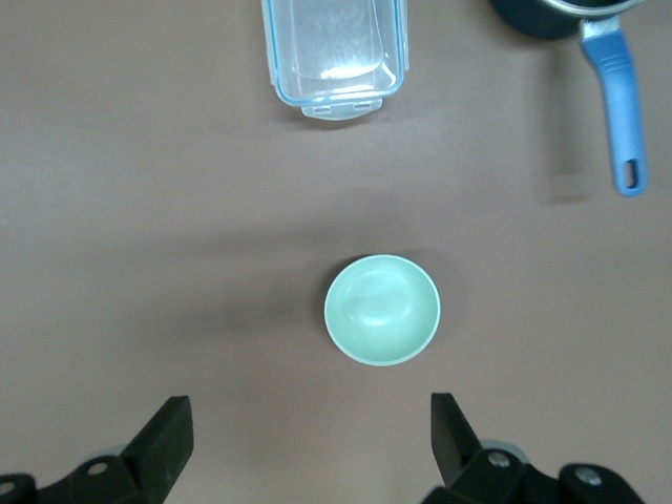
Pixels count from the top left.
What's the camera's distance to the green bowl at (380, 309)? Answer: The depth is 51.0 centimeters.
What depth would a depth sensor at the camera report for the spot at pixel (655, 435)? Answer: Somewhere near 55.0 centimeters.
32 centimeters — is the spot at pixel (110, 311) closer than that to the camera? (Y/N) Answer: N
